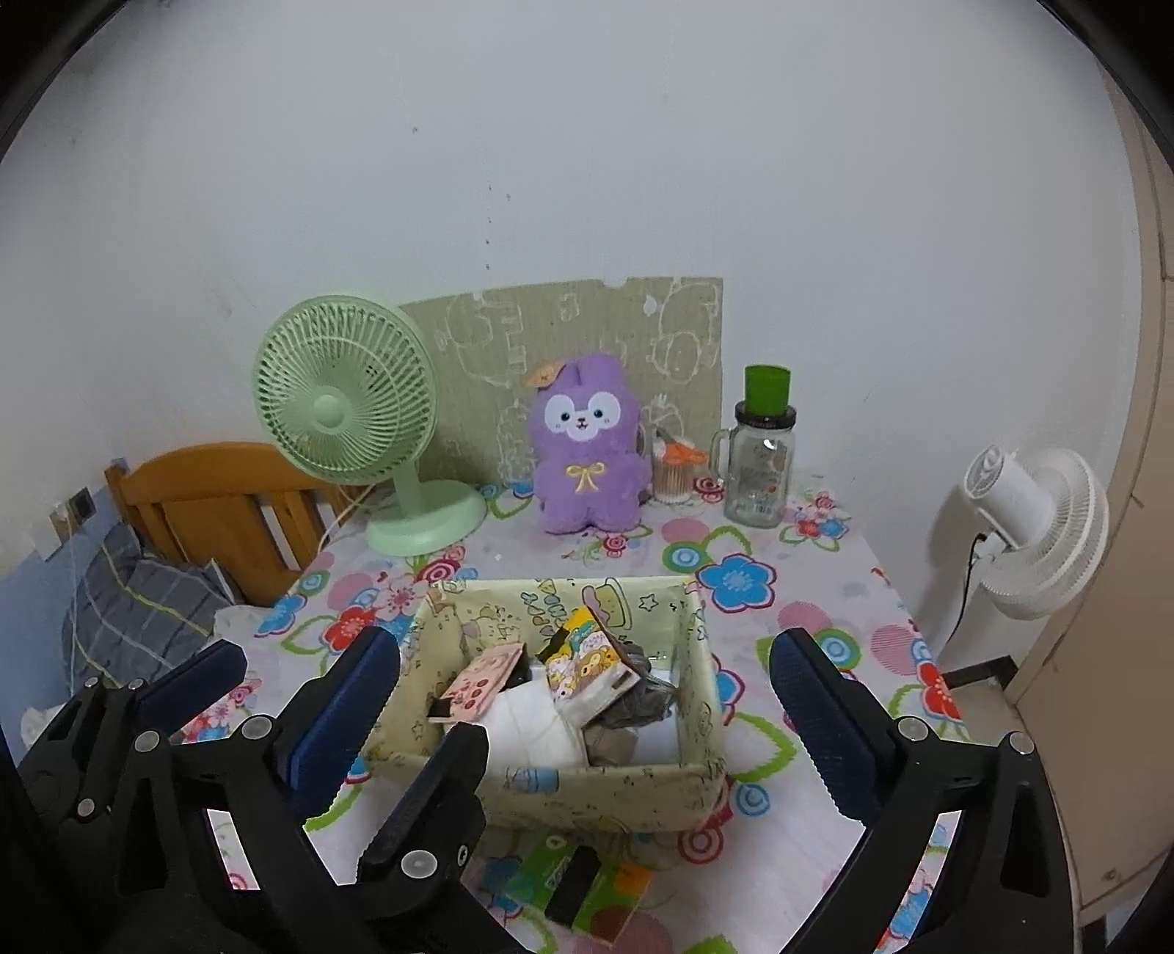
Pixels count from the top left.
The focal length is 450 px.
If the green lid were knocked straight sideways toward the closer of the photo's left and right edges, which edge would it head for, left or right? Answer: right
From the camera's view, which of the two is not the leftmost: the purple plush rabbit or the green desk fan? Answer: the purple plush rabbit
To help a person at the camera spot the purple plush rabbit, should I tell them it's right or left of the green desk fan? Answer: right
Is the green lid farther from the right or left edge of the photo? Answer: left
